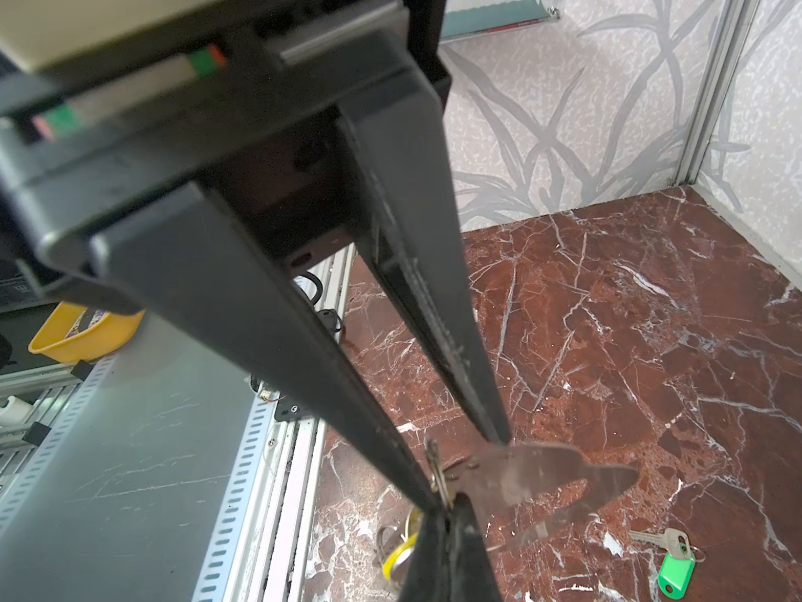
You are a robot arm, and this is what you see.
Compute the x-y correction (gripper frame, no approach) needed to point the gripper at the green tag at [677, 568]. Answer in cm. 22.7 centimetres right, 26.9 centimetres down
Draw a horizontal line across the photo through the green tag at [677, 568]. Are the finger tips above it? yes
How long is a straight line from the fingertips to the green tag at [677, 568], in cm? around 37.4 centimetres
